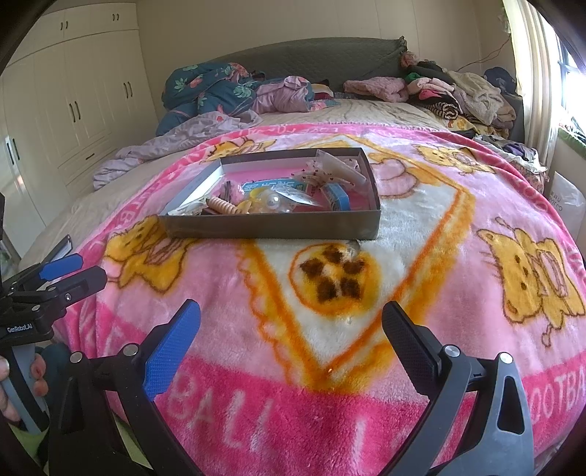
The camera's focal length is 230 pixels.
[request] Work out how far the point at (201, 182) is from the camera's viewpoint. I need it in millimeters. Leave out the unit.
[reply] 395
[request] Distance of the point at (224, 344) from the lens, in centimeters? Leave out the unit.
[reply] 17.9
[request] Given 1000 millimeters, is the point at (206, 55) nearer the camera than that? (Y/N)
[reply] N
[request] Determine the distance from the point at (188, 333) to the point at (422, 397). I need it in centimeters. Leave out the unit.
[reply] 16.9
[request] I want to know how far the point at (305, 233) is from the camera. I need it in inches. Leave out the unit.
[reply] 10.2
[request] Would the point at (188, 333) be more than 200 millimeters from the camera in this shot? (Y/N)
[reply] N
